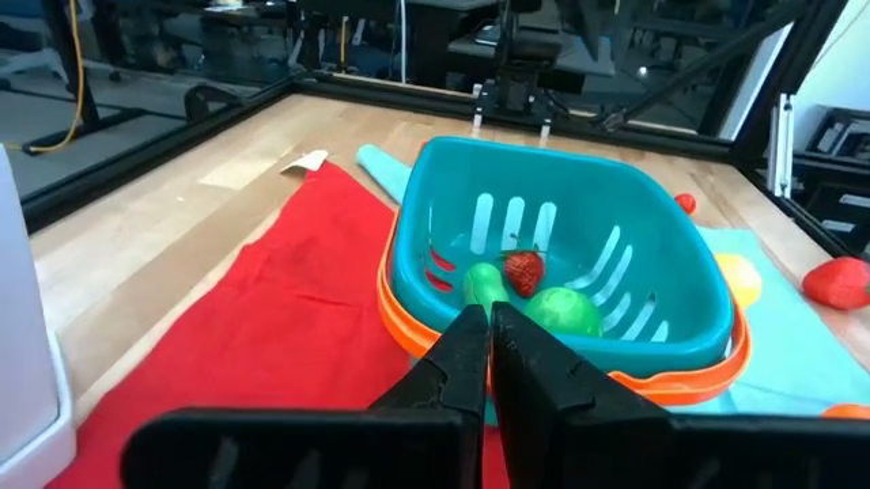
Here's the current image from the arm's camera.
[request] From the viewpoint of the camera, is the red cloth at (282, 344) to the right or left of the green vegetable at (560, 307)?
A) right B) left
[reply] B) left
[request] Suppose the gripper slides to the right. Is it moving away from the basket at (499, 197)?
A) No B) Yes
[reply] A) No
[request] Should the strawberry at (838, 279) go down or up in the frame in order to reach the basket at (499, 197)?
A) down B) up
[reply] B) up
